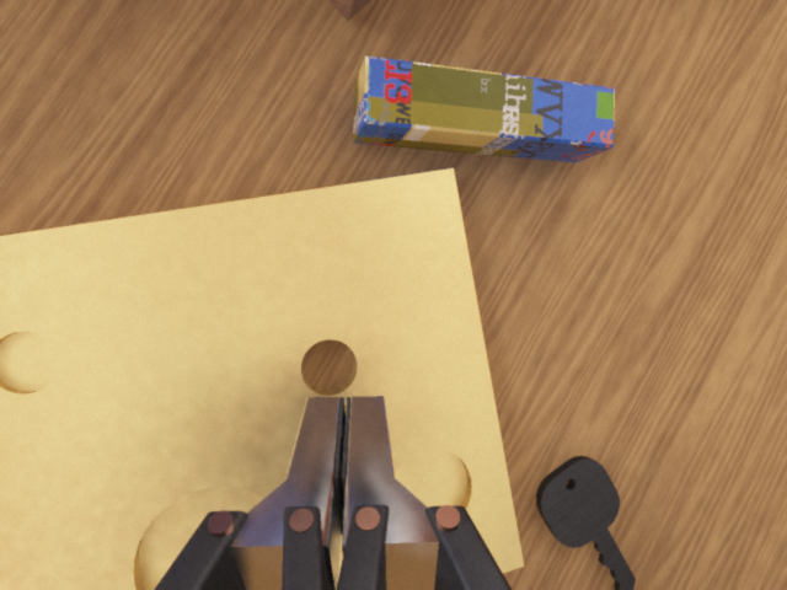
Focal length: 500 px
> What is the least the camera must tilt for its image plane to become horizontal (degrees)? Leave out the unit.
13
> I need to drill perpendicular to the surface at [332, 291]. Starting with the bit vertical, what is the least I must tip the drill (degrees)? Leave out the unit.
0
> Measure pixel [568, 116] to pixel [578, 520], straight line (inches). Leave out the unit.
5.3
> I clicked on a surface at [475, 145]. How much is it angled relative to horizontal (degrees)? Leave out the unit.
90
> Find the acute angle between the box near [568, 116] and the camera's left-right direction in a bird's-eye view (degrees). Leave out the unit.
1
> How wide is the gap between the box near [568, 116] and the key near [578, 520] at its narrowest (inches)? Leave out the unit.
4.0
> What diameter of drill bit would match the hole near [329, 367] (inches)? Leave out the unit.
0.7
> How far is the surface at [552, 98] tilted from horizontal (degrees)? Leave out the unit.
0
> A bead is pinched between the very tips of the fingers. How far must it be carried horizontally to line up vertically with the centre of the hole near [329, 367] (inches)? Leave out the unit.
0.5
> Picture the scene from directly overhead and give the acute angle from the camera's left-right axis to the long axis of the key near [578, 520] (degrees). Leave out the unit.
59
